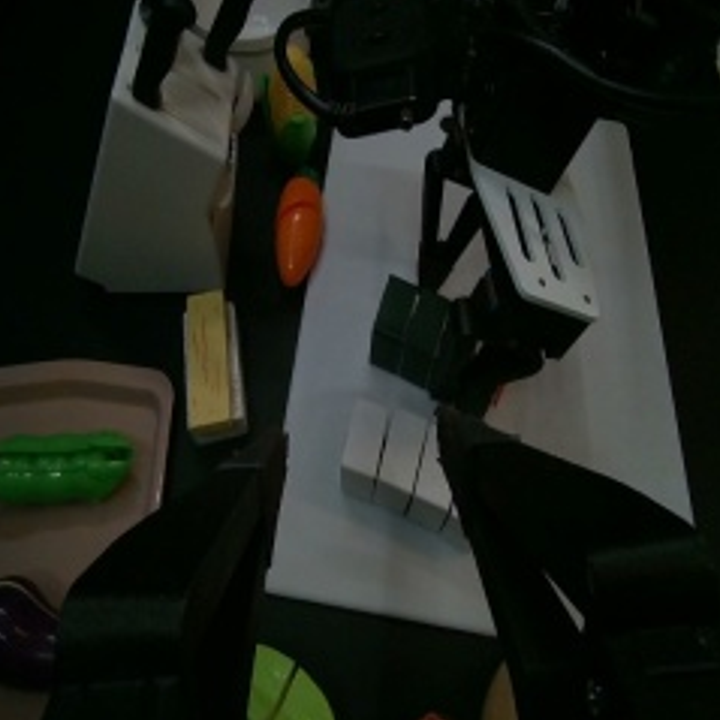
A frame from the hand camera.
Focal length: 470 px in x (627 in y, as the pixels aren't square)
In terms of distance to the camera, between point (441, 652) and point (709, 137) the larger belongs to point (709, 137).
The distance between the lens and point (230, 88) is 29.7 centimeters.
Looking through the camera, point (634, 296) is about 37.3 centimeters away.
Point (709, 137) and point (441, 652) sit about 43.8 centimeters from each other.
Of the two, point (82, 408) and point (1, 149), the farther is point (1, 149).
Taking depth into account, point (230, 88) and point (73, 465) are 19.8 centimeters apart.
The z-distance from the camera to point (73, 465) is 27.5 centimeters.
